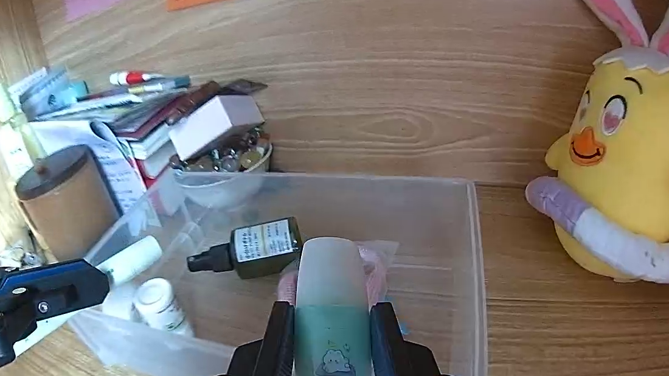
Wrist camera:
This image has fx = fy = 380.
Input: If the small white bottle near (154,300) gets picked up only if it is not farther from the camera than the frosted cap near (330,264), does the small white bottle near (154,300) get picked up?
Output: No.
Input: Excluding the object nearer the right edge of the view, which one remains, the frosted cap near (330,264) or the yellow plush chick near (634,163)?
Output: The frosted cap.
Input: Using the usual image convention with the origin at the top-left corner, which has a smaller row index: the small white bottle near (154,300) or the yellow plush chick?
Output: The yellow plush chick.
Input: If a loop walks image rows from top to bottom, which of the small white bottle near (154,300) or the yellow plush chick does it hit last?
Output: The small white bottle.
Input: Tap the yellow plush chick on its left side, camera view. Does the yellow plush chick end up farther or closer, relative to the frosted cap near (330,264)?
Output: Farther.
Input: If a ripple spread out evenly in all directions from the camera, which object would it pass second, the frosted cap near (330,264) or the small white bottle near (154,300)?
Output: The small white bottle.
